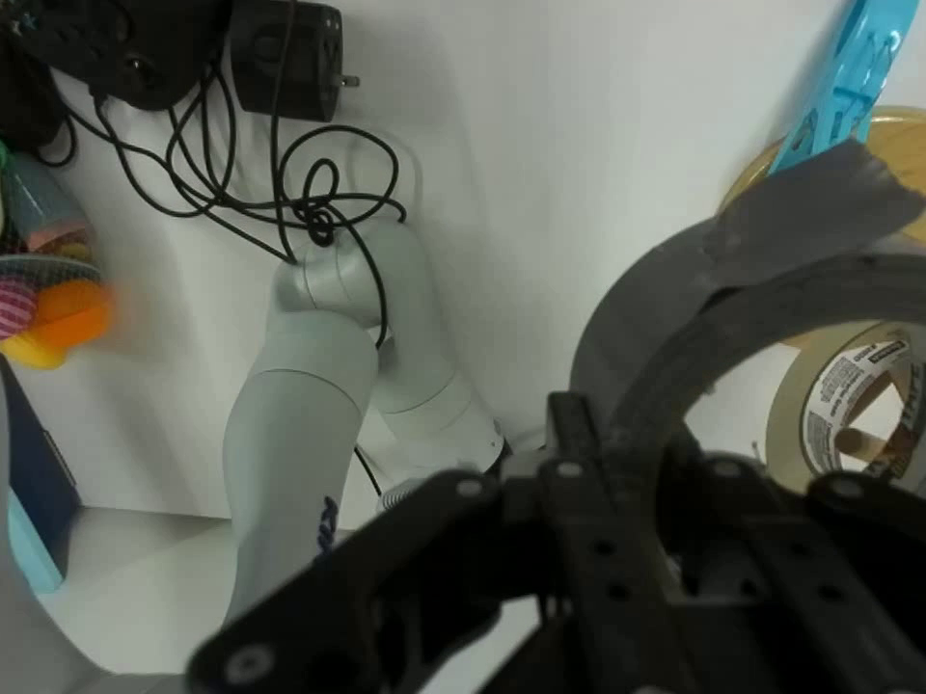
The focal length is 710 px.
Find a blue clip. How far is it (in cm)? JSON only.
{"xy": [871, 35], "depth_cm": 35.4}
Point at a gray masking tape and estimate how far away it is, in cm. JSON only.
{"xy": [799, 263], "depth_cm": 12.4}
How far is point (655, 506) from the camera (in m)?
0.141
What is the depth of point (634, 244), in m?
0.473
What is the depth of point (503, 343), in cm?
54.0
